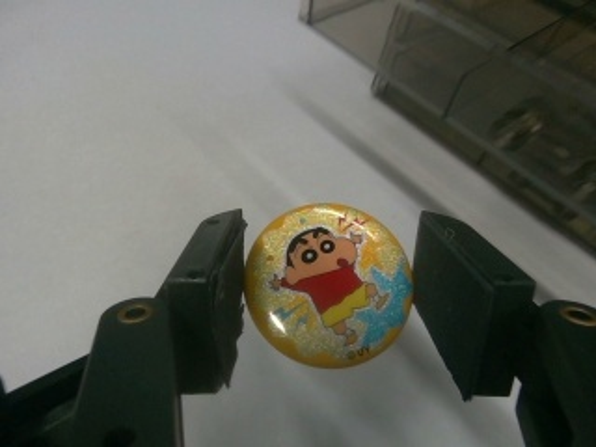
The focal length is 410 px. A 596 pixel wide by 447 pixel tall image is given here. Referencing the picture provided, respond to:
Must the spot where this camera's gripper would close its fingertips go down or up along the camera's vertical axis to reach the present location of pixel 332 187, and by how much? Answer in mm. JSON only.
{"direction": "up", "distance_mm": 25}

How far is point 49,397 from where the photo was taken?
0.061 metres

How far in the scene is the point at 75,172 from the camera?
19.0 cm

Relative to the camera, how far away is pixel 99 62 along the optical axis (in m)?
0.246

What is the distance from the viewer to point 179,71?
0.251 meters

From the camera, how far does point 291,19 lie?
310mm

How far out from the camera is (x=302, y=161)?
21.5 cm

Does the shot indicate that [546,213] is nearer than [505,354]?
No

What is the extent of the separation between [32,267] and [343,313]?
0.137m

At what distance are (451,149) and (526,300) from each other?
0.180m

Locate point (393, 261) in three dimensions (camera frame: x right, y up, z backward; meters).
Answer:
(0.021, -0.008, -0.089)

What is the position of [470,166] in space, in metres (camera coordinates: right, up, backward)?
(0.096, 0.032, -0.228)

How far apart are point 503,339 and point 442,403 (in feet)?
0.298

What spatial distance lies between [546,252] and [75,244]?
8.51 inches

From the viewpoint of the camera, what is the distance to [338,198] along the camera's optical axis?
0.202 m

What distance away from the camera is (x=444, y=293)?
8.4 centimetres

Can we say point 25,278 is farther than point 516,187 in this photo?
No

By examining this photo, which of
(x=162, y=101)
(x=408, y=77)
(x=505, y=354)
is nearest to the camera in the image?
(x=505, y=354)

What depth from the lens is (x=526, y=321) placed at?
7.0cm

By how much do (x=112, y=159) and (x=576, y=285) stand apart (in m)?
0.229

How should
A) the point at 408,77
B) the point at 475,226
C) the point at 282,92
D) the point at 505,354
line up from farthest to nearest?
the point at 282,92 > the point at 475,226 > the point at 408,77 > the point at 505,354

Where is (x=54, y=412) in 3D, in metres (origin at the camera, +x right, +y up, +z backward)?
(-0.037, -0.029, -0.061)

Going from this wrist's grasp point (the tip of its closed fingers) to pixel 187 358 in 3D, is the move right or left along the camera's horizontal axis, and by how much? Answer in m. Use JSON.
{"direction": "left", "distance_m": 0.026}

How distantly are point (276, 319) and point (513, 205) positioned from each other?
178 mm

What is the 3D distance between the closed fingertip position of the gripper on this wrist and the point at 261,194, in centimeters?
9.0

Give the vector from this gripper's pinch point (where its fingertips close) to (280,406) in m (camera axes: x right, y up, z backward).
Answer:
(-0.013, -0.057, -0.026)

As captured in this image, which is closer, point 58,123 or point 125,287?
point 125,287
